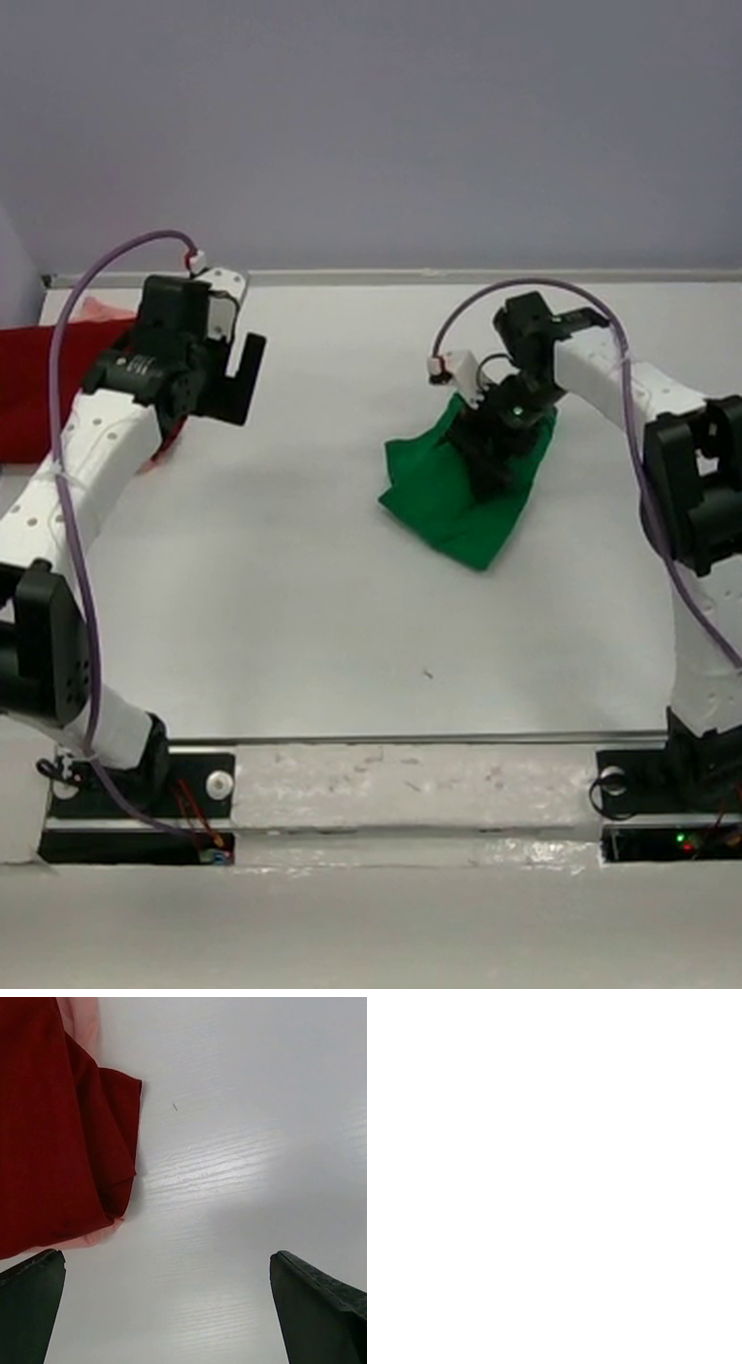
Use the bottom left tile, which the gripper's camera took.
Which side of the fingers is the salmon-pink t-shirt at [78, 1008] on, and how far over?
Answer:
left: 7.6 centimeters
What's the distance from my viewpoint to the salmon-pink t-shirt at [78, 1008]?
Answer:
30.7 centimeters
